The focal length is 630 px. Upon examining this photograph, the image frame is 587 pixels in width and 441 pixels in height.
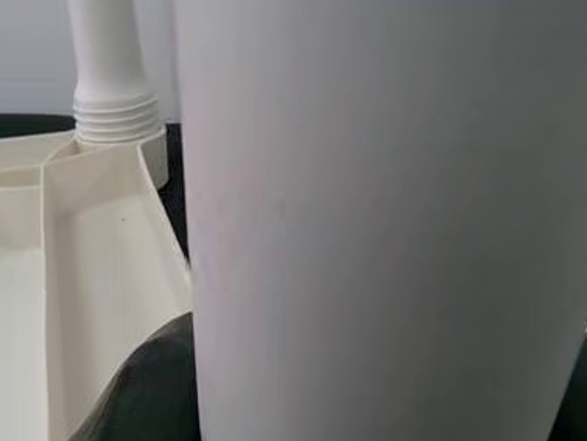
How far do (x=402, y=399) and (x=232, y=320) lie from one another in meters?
0.016

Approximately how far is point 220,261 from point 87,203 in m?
0.383

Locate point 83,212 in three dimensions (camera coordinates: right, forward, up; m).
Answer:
(-0.138, 0.412, 0.005)

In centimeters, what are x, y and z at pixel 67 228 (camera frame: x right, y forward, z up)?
(-14.2, 39.4, -0.5)

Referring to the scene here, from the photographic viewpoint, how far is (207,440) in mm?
60

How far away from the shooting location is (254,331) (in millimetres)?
53

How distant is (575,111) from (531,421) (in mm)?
28

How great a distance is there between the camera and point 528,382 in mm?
54

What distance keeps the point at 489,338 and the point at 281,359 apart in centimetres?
1.7

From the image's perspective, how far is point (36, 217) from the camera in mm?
383

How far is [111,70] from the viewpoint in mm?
415

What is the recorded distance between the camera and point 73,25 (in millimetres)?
405

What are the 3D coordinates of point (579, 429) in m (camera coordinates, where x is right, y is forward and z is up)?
(0.028, 0.060, -0.020)

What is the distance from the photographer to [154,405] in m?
0.062

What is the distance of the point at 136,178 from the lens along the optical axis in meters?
0.429

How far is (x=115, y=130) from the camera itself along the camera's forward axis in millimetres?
423
